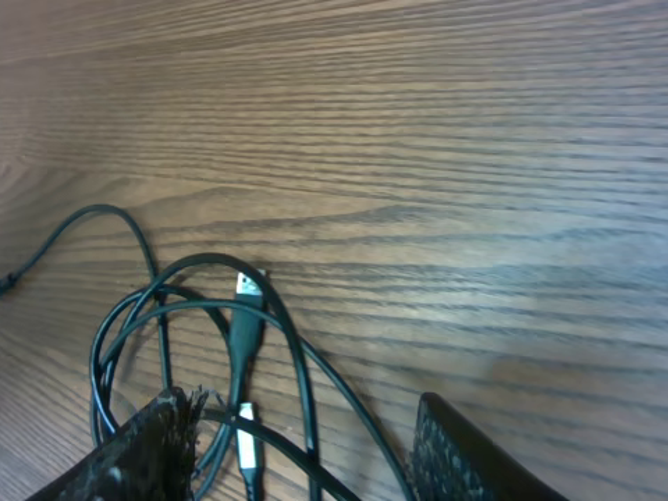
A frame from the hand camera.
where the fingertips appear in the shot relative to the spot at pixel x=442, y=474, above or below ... above
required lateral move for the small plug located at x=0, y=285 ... left
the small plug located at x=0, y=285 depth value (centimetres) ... 32.3
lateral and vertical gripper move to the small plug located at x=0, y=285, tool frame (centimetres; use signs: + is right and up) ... -22.5, -8.8
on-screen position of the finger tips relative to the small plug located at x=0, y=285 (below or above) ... below
